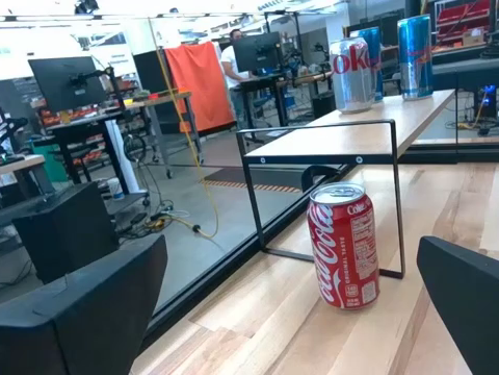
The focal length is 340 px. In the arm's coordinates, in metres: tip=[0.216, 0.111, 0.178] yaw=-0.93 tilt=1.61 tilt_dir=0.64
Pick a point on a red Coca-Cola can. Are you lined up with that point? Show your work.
Red Coca-Cola can: pixel (341, 220)
Spot straight below the gripper: below the picture
Offset right in the picture ≈ 0.047 m
Offset up in the picture ≈ 0.188 m
Picture right, in the arm's axes = (cos(yaw), sin(yaw)) = (cos(-0.93), sin(-0.93)) = (0.598, -0.802)
Picture up, in the arm's axes = (-sin(yaw), cos(yaw)) = (0.802, 0.598)
Move = offset right × picture right + offset up × picture up = 0.047 × (0.598, -0.802) + 0.188 × (0.802, 0.598) = (0.179, 0.075) m
Goal = tip + move = (0.216, 0.111) + (0.179, 0.075) = (0.395, 0.186) m
Length of the move = √(0.179² + 0.075²) = 0.194 m
Lined up (within 0.02 m)? 0.194 ≥ 0.02, so no
